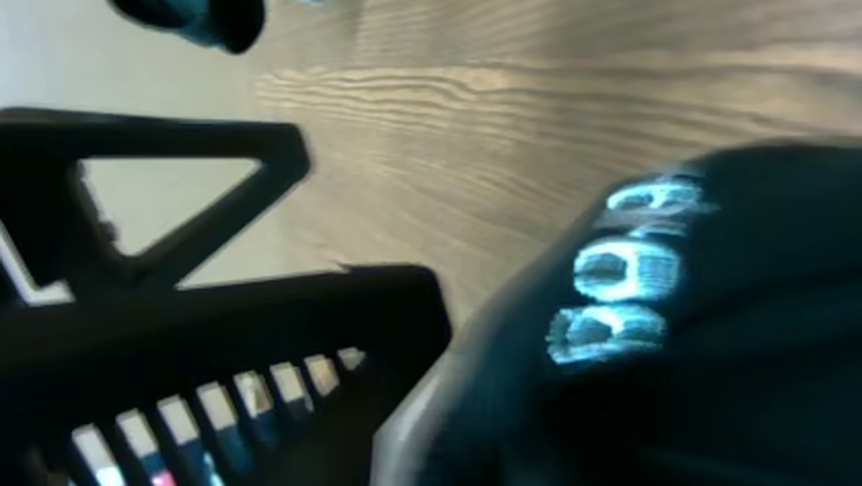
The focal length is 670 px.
Tapping the cloth at (842, 375) on its left edge sends it which way, away from the centre or toward the centre of the image?
away from the centre
Which way, right or left, should the cloth at (842, 375) be pushed, as seen from the camera, to bring it to the middle of the picture?
left
